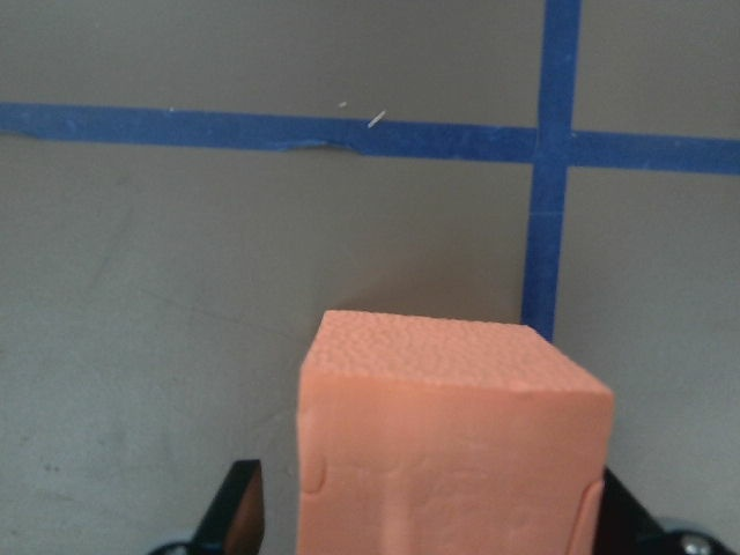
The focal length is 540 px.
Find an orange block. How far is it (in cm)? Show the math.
Position in the image: (453, 436)
Opposite edges: (298, 433), (608, 433)
Apparent size = 608 - 298 = 310 px
Real size ≈ 6.3 cm
Distance from the camera = focal length * real size / apparent size = 540 * 6.3 / 310 = 11.0 cm
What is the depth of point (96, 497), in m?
0.164
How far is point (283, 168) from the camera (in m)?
0.152
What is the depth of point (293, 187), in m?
0.153
